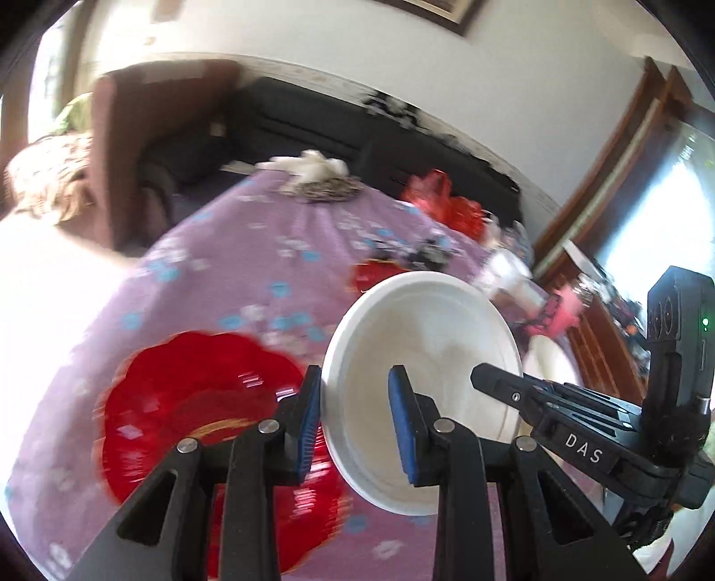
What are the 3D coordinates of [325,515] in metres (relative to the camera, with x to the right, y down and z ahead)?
(-0.023, 0.156, 0.156)

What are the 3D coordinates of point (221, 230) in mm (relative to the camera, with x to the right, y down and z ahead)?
(-191, -101, 345)

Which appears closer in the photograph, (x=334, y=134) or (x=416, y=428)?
(x=416, y=428)

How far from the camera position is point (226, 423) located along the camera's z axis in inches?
7.89

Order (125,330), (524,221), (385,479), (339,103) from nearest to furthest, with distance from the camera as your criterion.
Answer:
(385,479) → (125,330) → (339,103) → (524,221)

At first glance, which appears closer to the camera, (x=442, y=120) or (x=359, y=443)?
(x=359, y=443)

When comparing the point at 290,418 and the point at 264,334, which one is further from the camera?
the point at 264,334

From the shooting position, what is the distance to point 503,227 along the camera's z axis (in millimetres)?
1408

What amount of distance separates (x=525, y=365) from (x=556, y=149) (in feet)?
5.723

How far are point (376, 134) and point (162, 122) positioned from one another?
3.510ft

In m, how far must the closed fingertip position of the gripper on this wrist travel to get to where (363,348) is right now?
0.014

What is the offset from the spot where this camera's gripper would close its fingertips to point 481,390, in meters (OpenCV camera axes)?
(0.079, 0.022, 0.025)

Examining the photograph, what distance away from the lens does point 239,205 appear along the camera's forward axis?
0.400m

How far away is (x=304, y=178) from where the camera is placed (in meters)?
0.508

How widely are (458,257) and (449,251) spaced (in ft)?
0.443

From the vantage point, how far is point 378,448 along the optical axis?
0.398 feet

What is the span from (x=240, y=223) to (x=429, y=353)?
1.105ft

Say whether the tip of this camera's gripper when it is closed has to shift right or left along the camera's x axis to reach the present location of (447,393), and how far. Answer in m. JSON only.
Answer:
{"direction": "right", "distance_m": 0.059}

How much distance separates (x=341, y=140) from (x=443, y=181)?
0.577m

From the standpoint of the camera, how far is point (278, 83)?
1.135 m

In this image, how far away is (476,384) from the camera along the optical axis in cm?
15.9

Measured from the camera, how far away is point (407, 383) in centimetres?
10.6

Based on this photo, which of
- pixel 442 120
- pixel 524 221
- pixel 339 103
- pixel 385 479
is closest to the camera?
pixel 385 479

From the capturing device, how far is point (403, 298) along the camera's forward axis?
0.492ft

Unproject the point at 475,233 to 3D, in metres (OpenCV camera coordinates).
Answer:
(0.574, -0.329, 1.216)

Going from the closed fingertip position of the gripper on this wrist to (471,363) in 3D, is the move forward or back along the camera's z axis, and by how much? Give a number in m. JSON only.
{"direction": "forward", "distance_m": 0.036}

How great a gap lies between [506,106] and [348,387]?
1.839m
